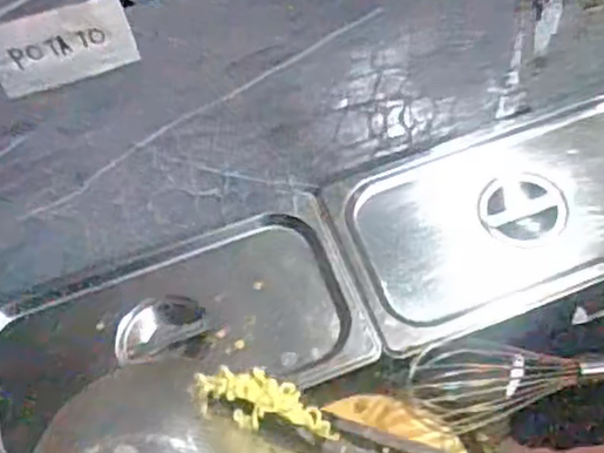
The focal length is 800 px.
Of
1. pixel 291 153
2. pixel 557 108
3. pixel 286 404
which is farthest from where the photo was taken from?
pixel 557 108

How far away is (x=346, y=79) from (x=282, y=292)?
185mm

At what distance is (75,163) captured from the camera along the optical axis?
62.0 centimetres

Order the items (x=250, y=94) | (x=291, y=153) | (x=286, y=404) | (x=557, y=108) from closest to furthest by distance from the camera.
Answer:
(x=286, y=404)
(x=250, y=94)
(x=291, y=153)
(x=557, y=108)

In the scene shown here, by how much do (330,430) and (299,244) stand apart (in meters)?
0.279

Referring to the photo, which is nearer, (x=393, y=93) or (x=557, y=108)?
(x=393, y=93)

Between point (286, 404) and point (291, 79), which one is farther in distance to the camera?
point (291, 79)

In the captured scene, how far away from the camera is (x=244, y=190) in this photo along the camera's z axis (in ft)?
2.266

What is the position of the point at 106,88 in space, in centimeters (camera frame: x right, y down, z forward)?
(-13.5, -9.5, 56.1)

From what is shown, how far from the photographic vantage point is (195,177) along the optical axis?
0.660 m

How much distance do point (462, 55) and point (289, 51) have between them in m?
0.155

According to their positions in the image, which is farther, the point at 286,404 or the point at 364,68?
the point at 364,68

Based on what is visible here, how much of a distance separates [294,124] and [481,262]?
0.202 m

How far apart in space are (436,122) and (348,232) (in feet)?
0.417

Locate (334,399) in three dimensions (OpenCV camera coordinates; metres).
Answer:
(0.027, 0.141, 0.645)

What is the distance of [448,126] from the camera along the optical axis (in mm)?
711

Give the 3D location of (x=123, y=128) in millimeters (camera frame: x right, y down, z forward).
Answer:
(-131, -72, 600)

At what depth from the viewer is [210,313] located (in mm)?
667

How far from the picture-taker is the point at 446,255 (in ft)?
2.275

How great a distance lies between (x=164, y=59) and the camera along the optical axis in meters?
0.550

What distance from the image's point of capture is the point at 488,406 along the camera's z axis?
0.627m

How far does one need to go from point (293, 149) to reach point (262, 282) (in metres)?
0.115

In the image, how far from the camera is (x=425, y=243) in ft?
2.299
